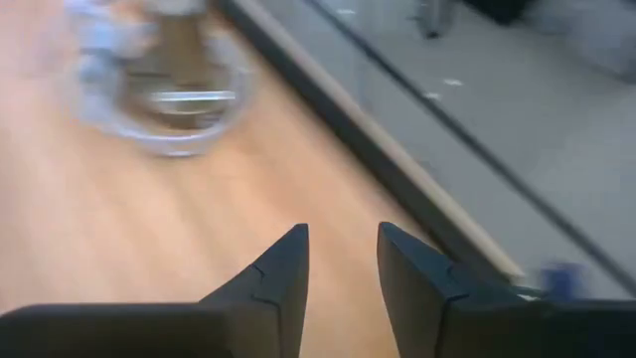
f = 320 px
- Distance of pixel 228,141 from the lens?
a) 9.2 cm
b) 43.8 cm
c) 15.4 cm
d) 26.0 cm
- d
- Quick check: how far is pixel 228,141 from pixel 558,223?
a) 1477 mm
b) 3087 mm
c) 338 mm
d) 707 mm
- a
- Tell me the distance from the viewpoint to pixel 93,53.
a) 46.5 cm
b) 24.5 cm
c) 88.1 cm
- b
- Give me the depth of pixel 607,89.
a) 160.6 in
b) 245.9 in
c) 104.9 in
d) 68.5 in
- d
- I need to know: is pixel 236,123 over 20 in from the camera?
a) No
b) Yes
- a
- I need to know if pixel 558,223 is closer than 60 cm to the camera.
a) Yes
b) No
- b
